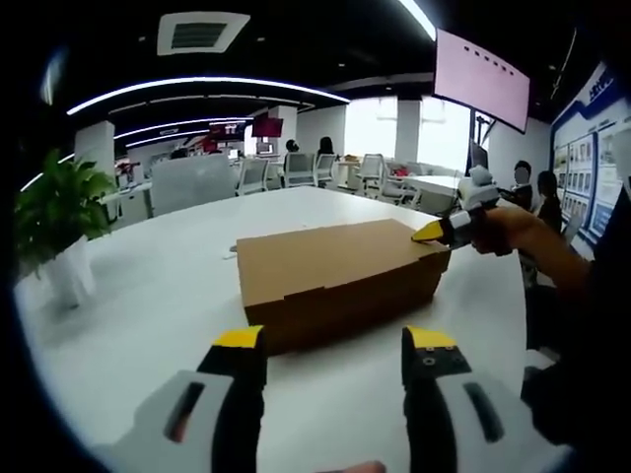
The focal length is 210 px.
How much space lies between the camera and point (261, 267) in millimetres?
227

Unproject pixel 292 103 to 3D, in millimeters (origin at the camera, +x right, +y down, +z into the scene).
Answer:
(-1114, -4053, 5215)

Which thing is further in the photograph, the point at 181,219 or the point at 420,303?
the point at 181,219

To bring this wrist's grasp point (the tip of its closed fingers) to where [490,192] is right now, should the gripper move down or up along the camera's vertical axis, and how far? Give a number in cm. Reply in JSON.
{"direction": "up", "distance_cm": 13.0}

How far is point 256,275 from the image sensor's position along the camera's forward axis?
21.2 cm

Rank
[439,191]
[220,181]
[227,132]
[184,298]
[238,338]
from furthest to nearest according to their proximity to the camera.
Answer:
[227,132], [439,191], [220,181], [184,298], [238,338]

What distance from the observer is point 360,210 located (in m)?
0.778

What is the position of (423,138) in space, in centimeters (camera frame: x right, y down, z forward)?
(221.8, -237.6, 413.6)

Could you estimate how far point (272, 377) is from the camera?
18.4 cm

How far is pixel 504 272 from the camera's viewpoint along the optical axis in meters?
0.384

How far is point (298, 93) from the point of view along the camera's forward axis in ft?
14.762

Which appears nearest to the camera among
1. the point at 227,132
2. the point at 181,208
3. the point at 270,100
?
the point at 181,208

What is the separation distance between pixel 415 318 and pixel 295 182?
2.907 metres

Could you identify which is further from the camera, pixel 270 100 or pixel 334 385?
pixel 270 100

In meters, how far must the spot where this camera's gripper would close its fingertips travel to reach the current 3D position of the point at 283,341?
0.117

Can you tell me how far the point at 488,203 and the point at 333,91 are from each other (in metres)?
5.566

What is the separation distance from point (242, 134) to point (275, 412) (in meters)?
3.457

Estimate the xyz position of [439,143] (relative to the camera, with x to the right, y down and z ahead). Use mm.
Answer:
(2507, -2187, 3909)

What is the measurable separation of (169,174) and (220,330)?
920mm

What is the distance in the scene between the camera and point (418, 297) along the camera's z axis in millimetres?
295

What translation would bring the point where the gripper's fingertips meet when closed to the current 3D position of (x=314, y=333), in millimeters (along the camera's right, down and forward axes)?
(-15, 60, 101)

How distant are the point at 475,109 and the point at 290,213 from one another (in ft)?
3.059

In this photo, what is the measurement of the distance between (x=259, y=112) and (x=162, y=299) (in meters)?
6.975

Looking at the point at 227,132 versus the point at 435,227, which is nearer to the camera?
the point at 435,227

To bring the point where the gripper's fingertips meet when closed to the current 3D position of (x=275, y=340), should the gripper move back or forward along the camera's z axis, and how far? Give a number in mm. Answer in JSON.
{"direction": "forward", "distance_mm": 79}

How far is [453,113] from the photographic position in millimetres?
3436

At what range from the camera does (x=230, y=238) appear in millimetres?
504
